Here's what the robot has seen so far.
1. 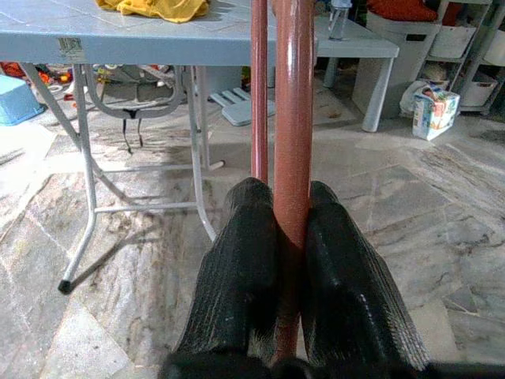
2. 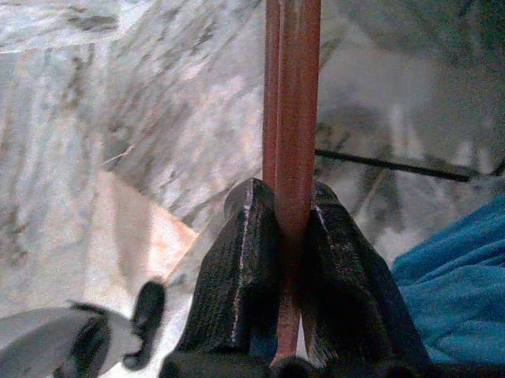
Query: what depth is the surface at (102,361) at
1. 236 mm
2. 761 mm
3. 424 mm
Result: 3. 424 mm
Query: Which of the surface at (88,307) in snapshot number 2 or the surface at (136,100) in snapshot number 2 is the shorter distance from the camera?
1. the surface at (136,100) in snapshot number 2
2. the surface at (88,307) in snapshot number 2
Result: 2. the surface at (88,307) in snapshot number 2
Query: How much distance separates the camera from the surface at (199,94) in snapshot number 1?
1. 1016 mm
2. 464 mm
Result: 1. 1016 mm
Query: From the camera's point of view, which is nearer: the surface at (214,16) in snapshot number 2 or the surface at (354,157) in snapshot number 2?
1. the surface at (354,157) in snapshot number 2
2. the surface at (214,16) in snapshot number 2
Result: 1. the surface at (354,157) in snapshot number 2
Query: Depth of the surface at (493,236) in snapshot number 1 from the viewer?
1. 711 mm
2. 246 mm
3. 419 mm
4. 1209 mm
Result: 4. 1209 mm
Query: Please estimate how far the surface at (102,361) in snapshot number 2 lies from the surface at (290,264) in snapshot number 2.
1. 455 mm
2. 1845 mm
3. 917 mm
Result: 1. 455 mm
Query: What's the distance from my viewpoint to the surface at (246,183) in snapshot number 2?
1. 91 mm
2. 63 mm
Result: 1. 91 mm
